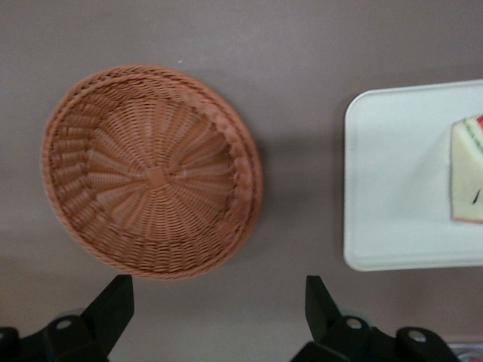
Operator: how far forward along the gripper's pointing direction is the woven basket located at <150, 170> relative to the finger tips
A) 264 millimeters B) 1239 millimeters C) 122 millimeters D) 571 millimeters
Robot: A
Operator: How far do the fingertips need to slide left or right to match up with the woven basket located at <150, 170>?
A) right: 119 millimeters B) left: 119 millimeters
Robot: B
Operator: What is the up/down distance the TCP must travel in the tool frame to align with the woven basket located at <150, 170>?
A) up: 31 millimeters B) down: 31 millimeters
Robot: A
